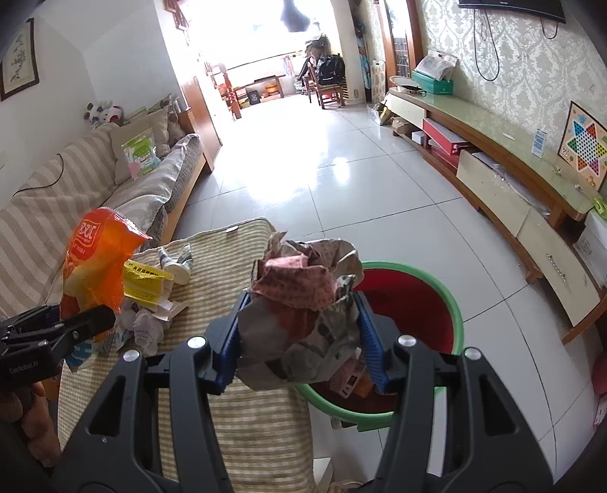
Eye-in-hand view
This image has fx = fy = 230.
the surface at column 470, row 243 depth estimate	81.8 centimetres
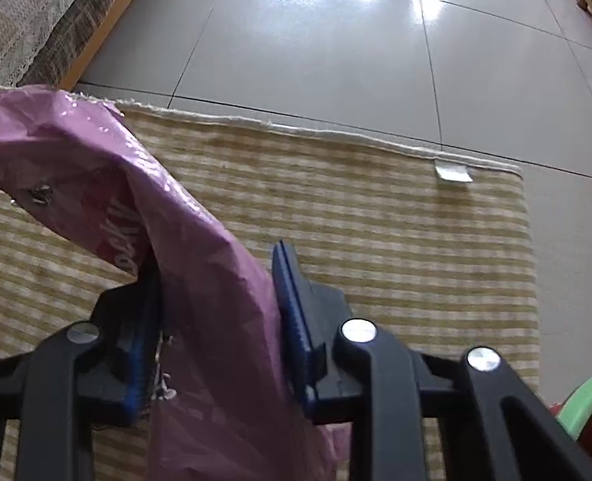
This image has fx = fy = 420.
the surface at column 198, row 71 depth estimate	88.0 centimetres
